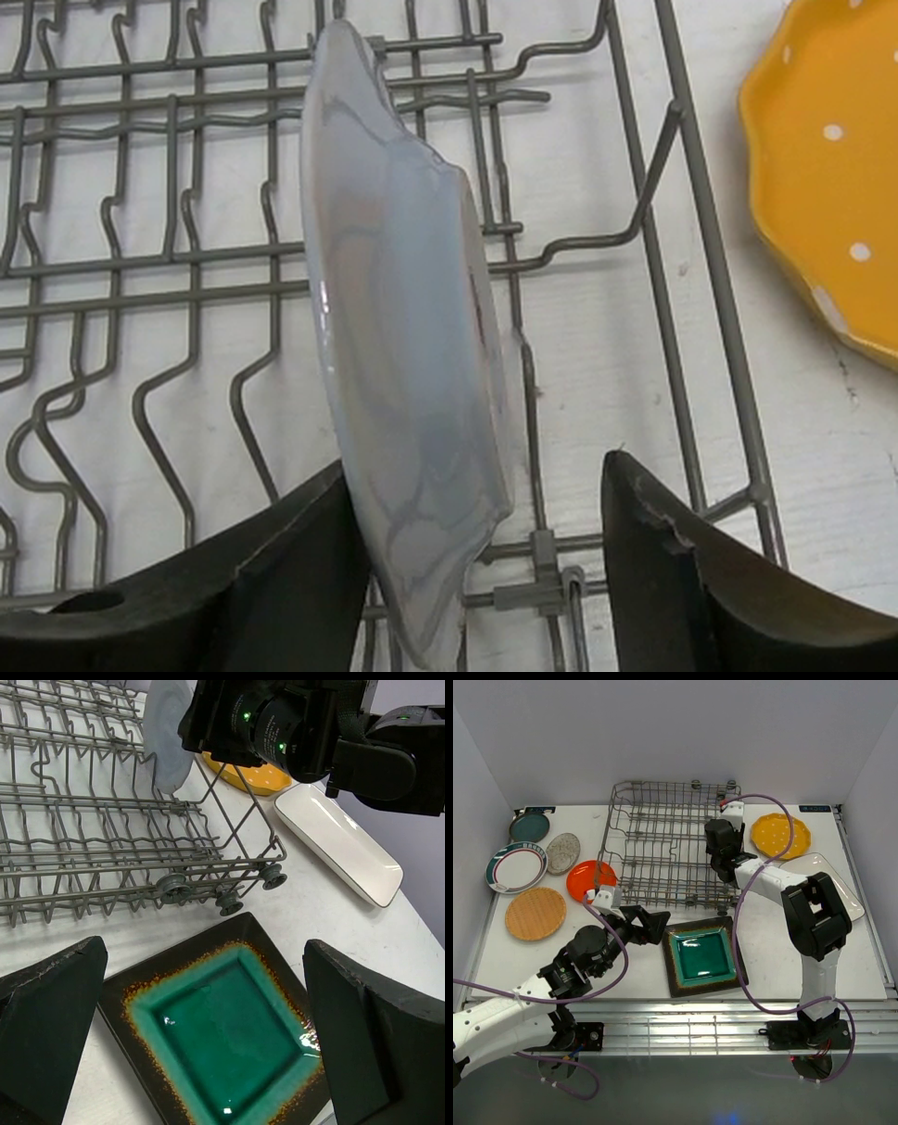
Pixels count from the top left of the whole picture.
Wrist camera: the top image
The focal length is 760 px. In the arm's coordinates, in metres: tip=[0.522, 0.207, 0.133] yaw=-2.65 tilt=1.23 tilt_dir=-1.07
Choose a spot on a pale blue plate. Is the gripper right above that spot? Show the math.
Pale blue plate: pixel (401, 375)
Spot straight below the gripper: (509, 545)
Error right in the image ≈ -0.013 m
Error up in the image ≈ 0.009 m
Image right, in the arm's axes = (cos(yaw), sin(yaw)) = (cos(-2.65), sin(-2.65)) = (-0.882, -0.472)
Image up, in the arm's axes = (-sin(yaw), cos(yaw)) = (0.472, -0.882)
Move = error right × image right + error up × image up = -0.013 × (-0.882, -0.472) + 0.009 × (0.472, -0.882) = (0.016, -0.002) m
New position = tip + move = (0.522, 0.207) + (0.016, -0.002) = (0.538, 0.205) m
Distance to move = √(0.016² + (-0.002)²) = 0.016 m
Lined up (within 0.02 m)? 0.016 < 0.02, so yes
